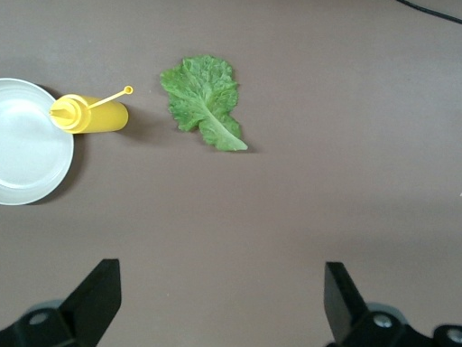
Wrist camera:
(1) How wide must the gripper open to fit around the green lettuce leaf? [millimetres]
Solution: 109mm
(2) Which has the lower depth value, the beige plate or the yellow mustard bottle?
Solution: the yellow mustard bottle
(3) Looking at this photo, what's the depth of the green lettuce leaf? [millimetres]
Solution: 538mm
